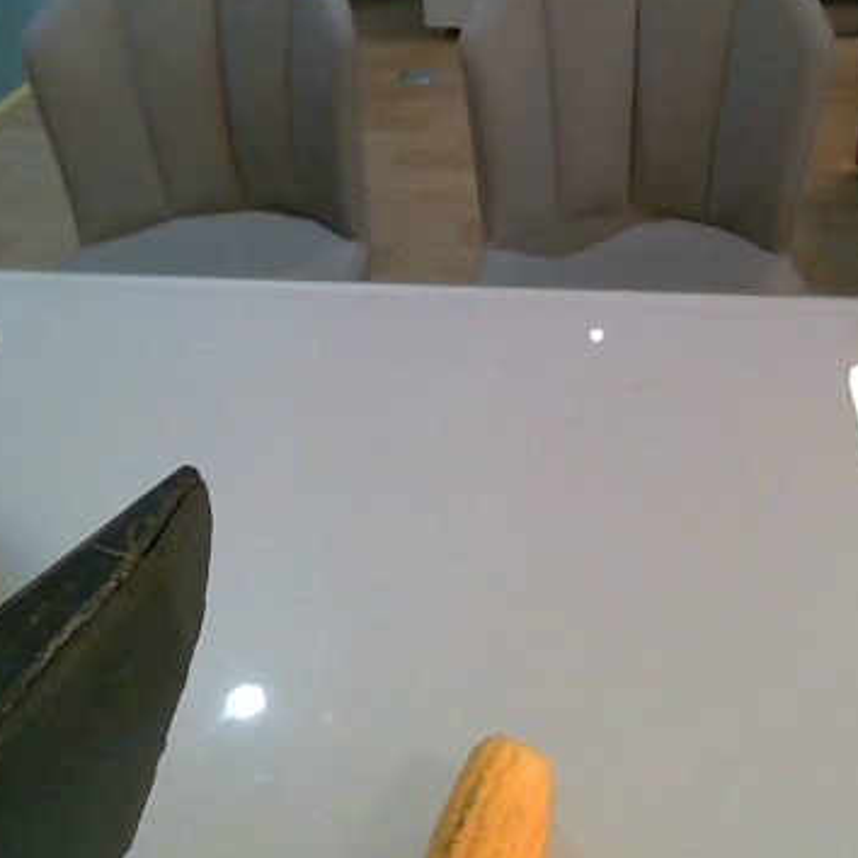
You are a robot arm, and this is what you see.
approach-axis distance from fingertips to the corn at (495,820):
0.15 metres
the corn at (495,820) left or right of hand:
left
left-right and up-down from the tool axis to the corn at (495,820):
left: 0.02 metres and down: 0.30 metres
